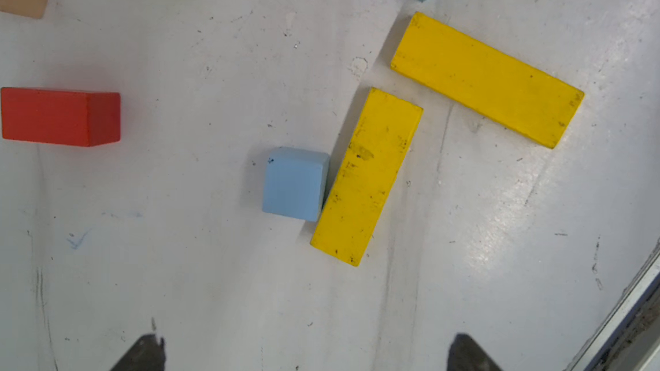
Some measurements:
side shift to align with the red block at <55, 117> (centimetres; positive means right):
-14
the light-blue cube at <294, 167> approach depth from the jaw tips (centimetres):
11
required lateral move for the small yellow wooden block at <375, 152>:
right
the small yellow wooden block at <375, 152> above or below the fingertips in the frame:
above
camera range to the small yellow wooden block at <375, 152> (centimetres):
21
